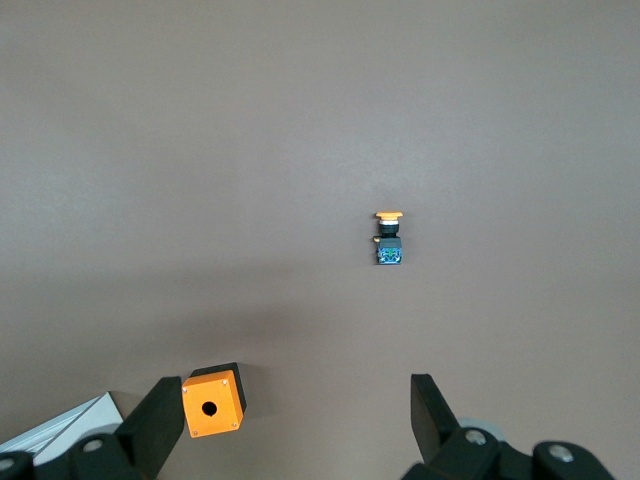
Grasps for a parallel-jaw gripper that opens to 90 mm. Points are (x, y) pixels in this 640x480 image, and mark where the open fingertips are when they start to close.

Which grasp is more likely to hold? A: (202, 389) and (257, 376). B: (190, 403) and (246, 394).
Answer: B

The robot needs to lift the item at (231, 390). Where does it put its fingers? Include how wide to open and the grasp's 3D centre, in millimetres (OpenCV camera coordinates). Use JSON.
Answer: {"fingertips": [[190, 403], [246, 392]], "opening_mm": 86, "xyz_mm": [-156, 235, 578]}

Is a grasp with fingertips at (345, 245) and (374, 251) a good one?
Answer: No

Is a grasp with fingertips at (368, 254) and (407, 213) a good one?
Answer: Yes

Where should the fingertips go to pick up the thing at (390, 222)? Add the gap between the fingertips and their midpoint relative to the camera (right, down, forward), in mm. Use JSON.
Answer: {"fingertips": [[368, 237], [404, 237]], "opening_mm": 54, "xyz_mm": [97, -6, 587]}

